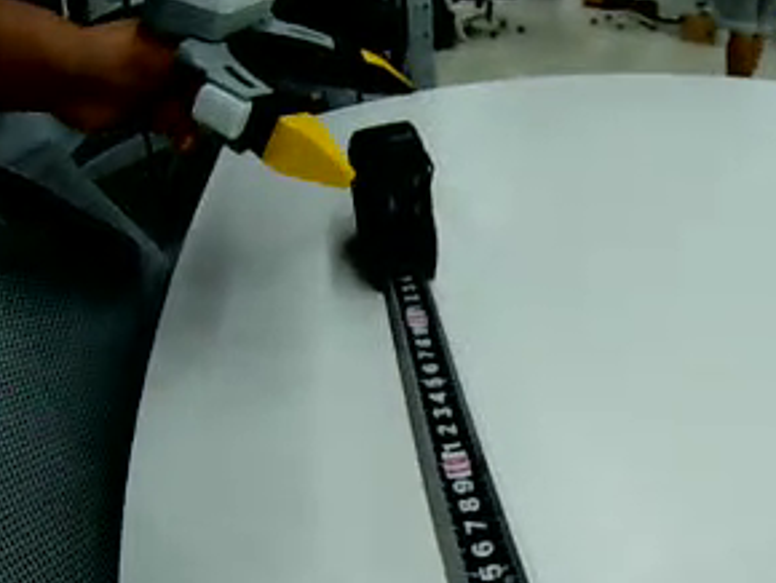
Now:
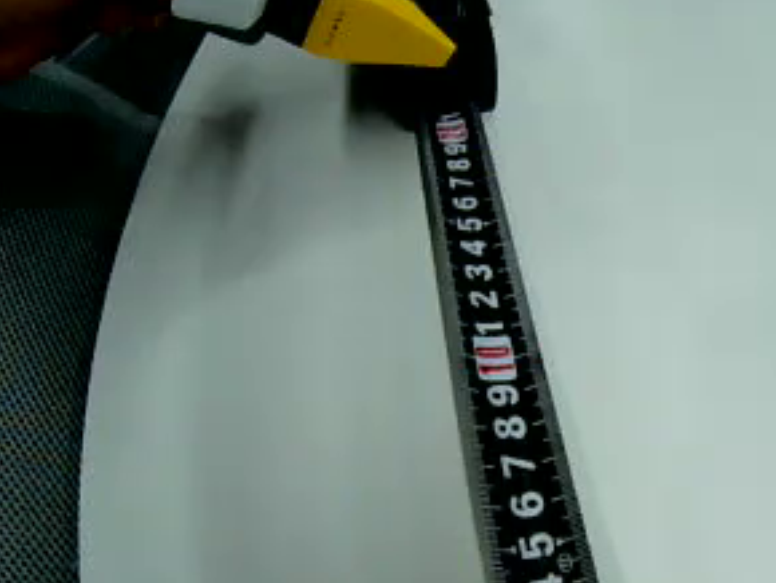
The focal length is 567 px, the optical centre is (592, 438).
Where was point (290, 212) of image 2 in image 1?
[291, 332]
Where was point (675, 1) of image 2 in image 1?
[555, 195]
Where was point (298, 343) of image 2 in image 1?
[302, 412]
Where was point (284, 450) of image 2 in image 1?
[293, 475]
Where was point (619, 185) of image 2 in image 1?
[511, 323]
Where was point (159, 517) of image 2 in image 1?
[189, 519]
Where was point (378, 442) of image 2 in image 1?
[360, 469]
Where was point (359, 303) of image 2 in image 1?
[345, 390]
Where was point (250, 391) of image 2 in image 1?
[267, 440]
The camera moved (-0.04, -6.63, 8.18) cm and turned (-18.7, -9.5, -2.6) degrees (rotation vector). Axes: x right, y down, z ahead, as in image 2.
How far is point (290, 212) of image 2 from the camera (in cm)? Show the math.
Match in image 1: (291, 332)
Lens distortion: too large to triangulate
Depth by eye ≈ 17.7 cm
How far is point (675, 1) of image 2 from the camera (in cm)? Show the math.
Match in image 1: (555, 195)
Lens distortion: too large to triangulate
Depth by eye ≈ 21.6 cm
